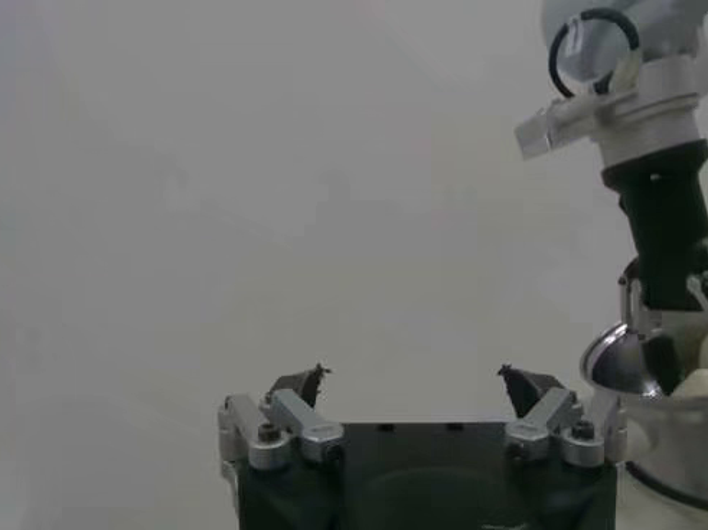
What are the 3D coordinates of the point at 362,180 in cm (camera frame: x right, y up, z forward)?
(1.3, 11.0, 62.4)

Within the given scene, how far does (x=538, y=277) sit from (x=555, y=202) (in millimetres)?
103

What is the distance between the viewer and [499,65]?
623mm

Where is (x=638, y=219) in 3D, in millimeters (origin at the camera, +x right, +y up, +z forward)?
(183, 29, 292)

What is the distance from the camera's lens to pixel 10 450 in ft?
2.010

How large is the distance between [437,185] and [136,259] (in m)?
0.398

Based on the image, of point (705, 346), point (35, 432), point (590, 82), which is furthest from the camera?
point (35, 432)

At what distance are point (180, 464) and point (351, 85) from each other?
536 millimetres

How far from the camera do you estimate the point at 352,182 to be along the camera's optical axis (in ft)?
2.046

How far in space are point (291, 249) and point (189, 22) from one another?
324 millimetres

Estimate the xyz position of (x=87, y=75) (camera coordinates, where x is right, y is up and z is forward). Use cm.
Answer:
(-33.7, 24.0, 62.4)

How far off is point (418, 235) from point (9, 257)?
51.4 cm

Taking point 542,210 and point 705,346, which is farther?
point 542,210

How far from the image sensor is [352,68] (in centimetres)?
62.8

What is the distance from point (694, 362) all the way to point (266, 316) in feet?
1.561

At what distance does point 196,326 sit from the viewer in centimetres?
61.9

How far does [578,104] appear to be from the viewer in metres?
0.272

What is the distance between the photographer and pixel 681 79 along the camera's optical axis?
0.837 feet

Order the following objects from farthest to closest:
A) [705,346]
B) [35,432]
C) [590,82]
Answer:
[35,432] > [705,346] > [590,82]

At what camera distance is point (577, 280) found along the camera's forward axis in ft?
2.020

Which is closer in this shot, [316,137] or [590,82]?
[590,82]

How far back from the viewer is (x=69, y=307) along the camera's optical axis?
61.6 cm

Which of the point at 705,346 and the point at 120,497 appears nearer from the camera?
the point at 705,346
